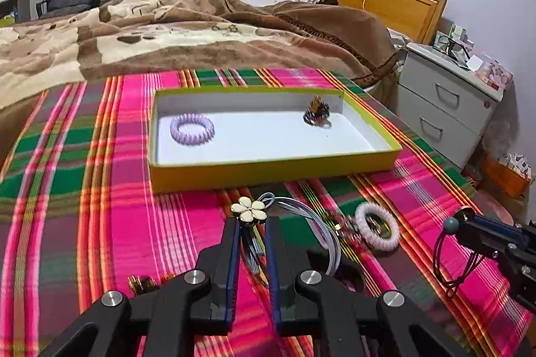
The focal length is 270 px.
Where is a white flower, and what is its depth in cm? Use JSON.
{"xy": [251, 211], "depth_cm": 12.2}
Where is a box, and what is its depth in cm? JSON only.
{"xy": [263, 141], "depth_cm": 31.7}
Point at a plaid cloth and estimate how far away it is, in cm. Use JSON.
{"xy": [75, 220], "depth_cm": 19.0}
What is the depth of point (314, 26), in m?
0.971
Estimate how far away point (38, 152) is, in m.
0.240
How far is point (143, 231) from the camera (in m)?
0.198
